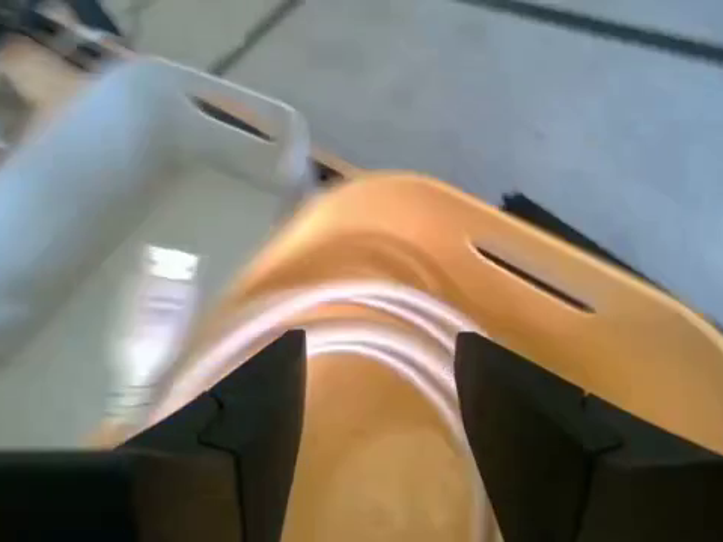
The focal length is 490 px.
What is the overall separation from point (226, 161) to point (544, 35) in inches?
48.77

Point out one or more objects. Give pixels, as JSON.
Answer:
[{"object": "cable", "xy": [357, 325]}]

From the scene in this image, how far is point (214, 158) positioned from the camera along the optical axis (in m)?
0.305

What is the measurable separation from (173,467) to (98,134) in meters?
0.264

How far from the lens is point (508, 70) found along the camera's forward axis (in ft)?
4.074

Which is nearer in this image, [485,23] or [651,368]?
[651,368]

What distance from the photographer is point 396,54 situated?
4.408 feet

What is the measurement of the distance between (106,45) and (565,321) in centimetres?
41.0

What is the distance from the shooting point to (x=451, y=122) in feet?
3.883

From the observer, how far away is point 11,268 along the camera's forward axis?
9.84 inches

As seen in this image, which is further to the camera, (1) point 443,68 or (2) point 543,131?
(1) point 443,68

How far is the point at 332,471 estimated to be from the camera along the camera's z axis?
0.635ft

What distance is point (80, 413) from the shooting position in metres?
0.244

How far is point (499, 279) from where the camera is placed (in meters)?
0.178

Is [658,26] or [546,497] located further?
[658,26]

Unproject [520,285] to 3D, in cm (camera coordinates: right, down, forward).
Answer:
(5.5, 0.5, 17.2)

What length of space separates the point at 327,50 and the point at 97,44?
1.118 metres

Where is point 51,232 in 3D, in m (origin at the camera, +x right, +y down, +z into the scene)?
(-0.170, -0.021, 0.259)
